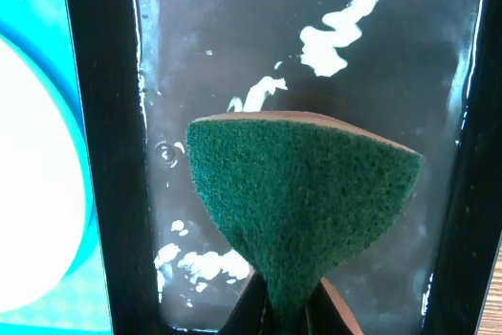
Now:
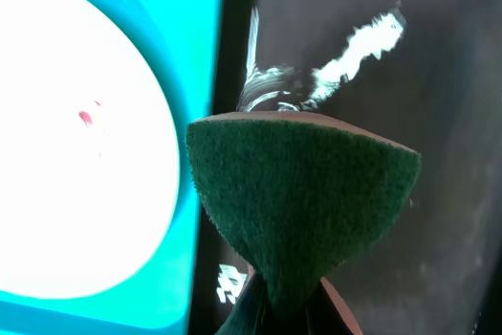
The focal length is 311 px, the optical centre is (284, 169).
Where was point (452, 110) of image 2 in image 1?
[369, 71]
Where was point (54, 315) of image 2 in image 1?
[7, 328]
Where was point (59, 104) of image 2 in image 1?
out of view
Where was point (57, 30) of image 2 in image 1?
out of view
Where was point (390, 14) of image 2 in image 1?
out of view
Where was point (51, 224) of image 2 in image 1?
out of view
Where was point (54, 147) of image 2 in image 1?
out of view
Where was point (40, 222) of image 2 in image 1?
out of view
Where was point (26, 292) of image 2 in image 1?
out of view
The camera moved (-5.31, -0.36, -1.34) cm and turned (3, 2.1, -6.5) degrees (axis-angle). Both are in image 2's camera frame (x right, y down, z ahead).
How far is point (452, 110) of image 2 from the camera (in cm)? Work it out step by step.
Match in image 1: (369, 71)
Lens distortion: small
Without the rotation = (369, 71) rotated by (-3, -2.1, 6.5) degrees = (365, 99)
Disparity in x = 365 - 452 = -87 px
Pixels from centre = 365 - 284 = 81 px
Depth = (focal length * move right - pixels from centre * move ahead) / disparity = (311 * (-5.31) - 81 * (-1.34)) / (-87) = (-1651.41 - (-108.54)) / (-87) = -1542.87 / (-87) = 17.7 cm
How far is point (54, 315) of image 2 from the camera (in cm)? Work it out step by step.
Match in image 1: (7, 328)
Lens distortion: small
Without the rotation = (7, 328) rotated by (-3, -2.1, 6.5) degrees = (-41, 320)
Disparity in x = -41 - 54 = -95 px
Pixels from centre = -41 - 284 = -325 px
Depth = (focal length * move right - pixels from centre * move ahead) / disparity = (311 * (-5.31) - (-325) * (-1.34)) / (-95) = (-1651.41 - 435.5) / (-95) = -2086.91 / (-95) = 22.0 cm
